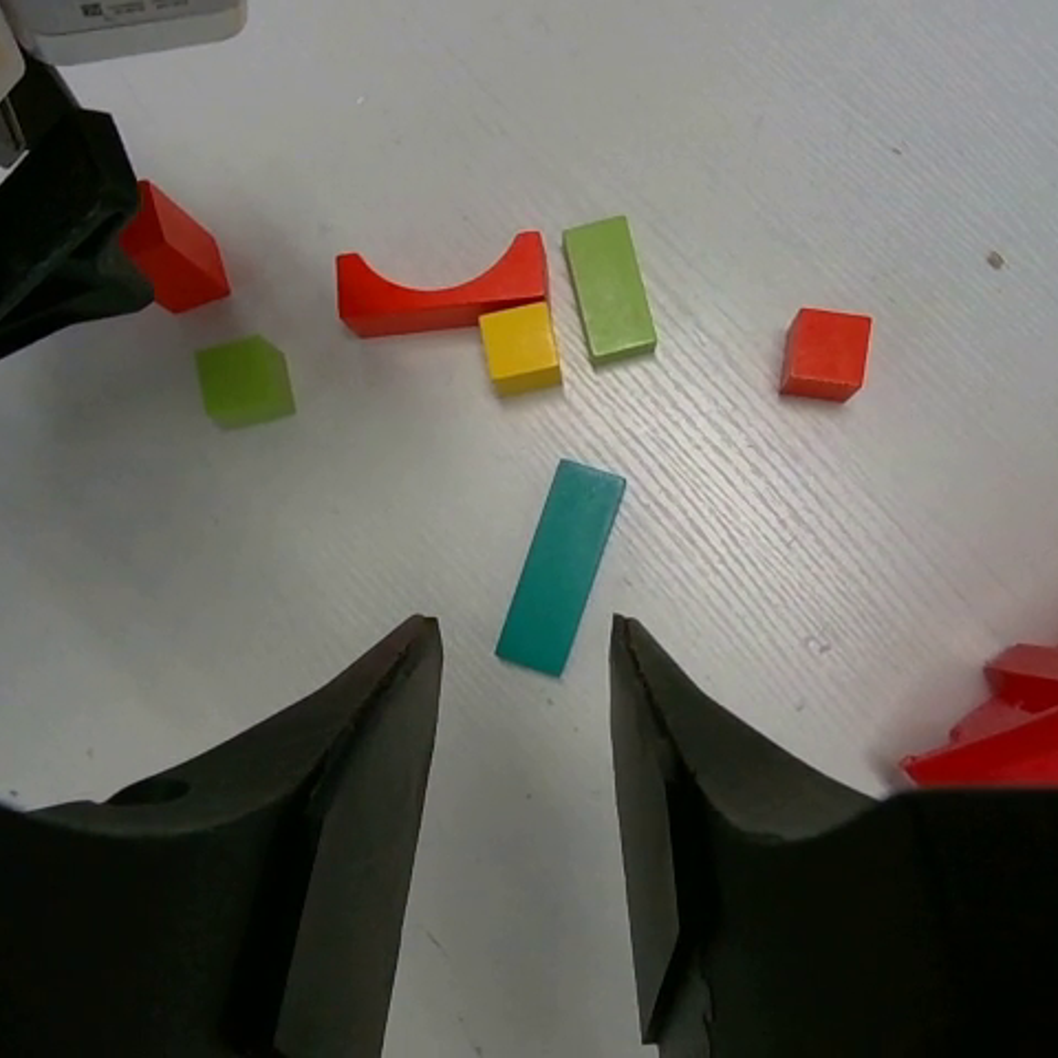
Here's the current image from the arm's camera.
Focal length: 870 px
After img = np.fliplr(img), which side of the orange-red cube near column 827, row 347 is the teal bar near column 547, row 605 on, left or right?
right

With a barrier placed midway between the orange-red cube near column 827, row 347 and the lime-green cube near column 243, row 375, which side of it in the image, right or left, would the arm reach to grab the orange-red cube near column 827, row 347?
right

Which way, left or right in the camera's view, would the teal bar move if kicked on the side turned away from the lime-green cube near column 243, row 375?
left

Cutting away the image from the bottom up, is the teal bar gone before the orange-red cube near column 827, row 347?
yes

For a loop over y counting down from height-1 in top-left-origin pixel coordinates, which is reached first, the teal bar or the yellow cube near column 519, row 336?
the teal bar

